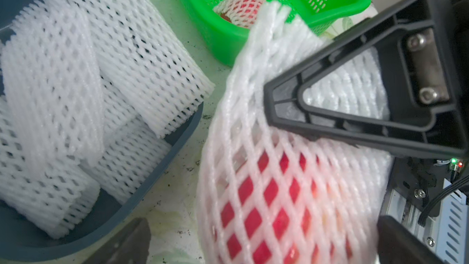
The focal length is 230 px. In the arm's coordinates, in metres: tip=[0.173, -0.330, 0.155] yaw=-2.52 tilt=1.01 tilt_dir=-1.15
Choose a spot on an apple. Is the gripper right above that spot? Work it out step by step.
Apple: at (274, 244)
Going straight down, the gripper lands at: (265, 231)
Error right in the picture ≈ -0.007 m (measured parallel to the ground, though from here the point appears right of the landing spot)
Error up in the picture ≈ -0.004 m
Picture right, in the arm's axes = (cos(yaw), sin(yaw)) = (cos(-2.52), sin(-2.52)) = (-0.813, -0.582)
Picture up, in the arm's axes = (-sin(yaw), cos(yaw)) = (0.582, -0.813)
Move = error right × picture right + error up × picture up = -0.007 × (-0.813, -0.582) + (-0.004) × (0.582, -0.813) = (0.003, 0.007) m
Target = tip + move = (0.173, -0.330) + (0.003, 0.007) = (0.176, -0.323) m
Length of the move = √(0.003² + 0.007²) = 0.008 m
Lined up (within 0.02 m)? 0.008 < 0.02, so yes
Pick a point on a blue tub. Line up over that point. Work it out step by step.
Blue tub: at (127, 208)
Going straight down, the gripper lands at: (265, 231)
Error right in the picture ≈ -0.070 m
Error up in the picture ≈ 0.014 m
Picture right, in the arm's axes = (cos(yaw), sin(yaw)) = (cos(-2.52), sin(-2.52)) = (-0.813, -0.582)
Picture up, in the arm's axes = (-sin(yaw), cos(yaw)) = (0.582, -0.813)
Move = error right × picture right + error up × picture up = -0.070 × (-0.813, -0.582) + 0.014 × (0.582, -0.813) = (0.065, 0.029) m
Target = tip + move = (0.173, -0.330) + (0.065, 0.029) = (0.238, -0.301) m
Length of the move = √(0.065² + 0.029²) = 0.071 m
Lined up to begin with (within 0.02 m)? 0.071 ≥ 0.02, so no
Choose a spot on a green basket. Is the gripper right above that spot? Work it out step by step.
Green basket: at (199, 15)
Going straight down, the gripper lands at: (265, 231)
Error right in the picture ≈ -0.044 m
Error up in the picture ≈ 0.165 m
Picture right, in the arm's axes = (cos(yaw), sin(yaw)) = (cos(-2.52), sin(-2.52)) = (-0.813, -0.582)
Picture up, in the arm's axes = (-sin(yaw), cos(yaw)) = (0.582, -0.813)
Move = error right × picture right + error up × picture up = -0.044 × (-0.813, -0.582) + 0.165 × (0.582, -0.813) = (0.132, -0.109) m
Target = tip + move = (0.173, -0.330) + (0.132, -0.109) = (0.305, -0.439) m
Length of the move = √(0.132² + (-0.109)²) = 0.171 m
Lined up (within 0.02 m)? 0.171 ≥ 0.02, so no
